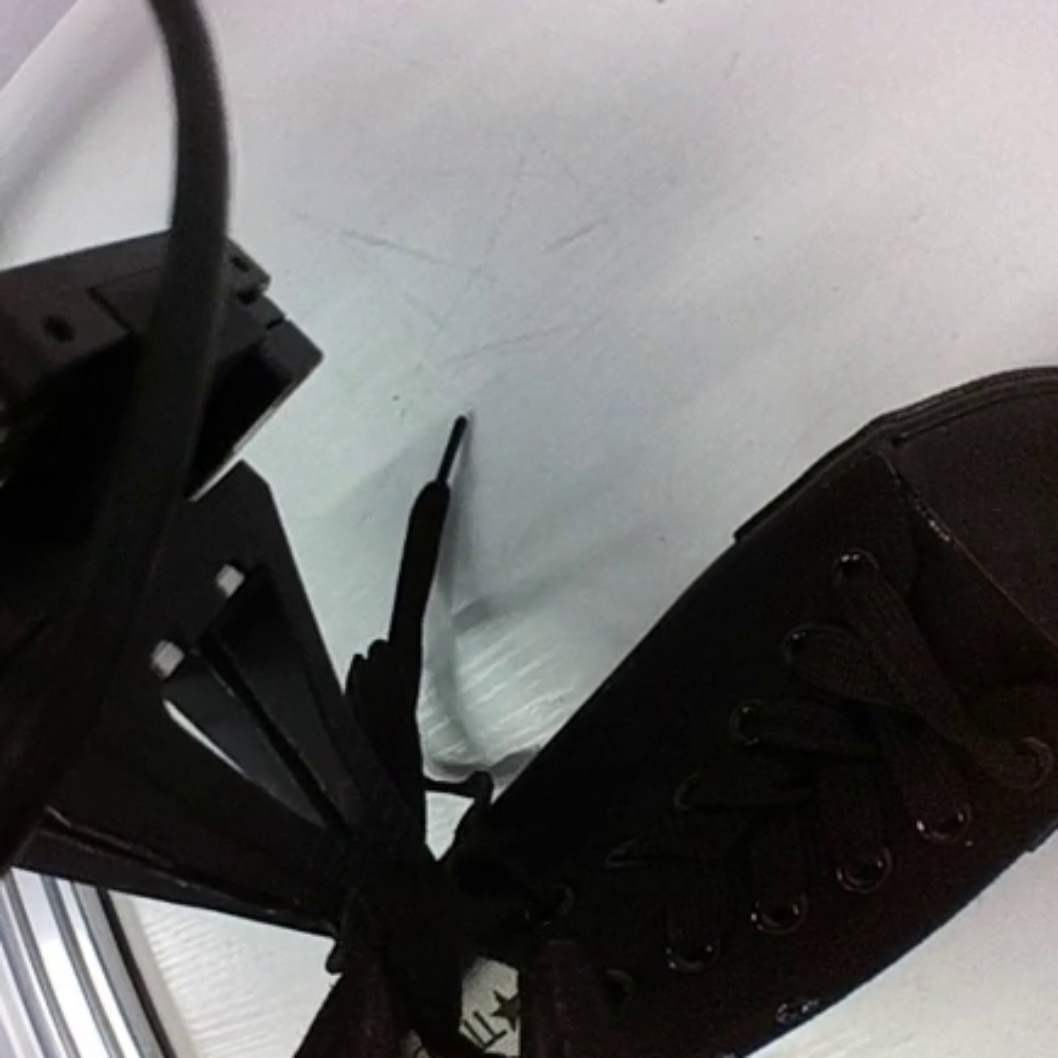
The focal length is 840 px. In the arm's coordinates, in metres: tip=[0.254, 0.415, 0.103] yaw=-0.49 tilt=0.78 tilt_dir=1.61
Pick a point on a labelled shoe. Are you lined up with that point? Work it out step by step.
Labelled shoe: pixel (932, 648)
Spot straight below the gripper: (487, 970)
Gap right in the picture ≈ 0.058 m
Gap up in the picture ≈ 0.041 m
Picture right, in the arm's axes = (cos(yaw), sin(yaw)) = (cos(-0.49), sin(-0.49)) = (0.882, -0.471)
Picture up, in the arm's axes = (-sin(yaw), cos(yaw)) = (0.471, 0.882)
Move = gap right × picture right + gap up × picture up = 0.058 × (0.882, -0.471) + 0.041 × (0.471, 0.882) = (0.070, 0.009) m
New position = tip + move = (0.254, 0.415) + (0.070, 0.009) = (0.324, 0.424) m
Length of the move = √(0.070² + 0.009²) = 0.071 m
Lined up (within 0.02 m)? 0.071 ≥ 0.02, so no
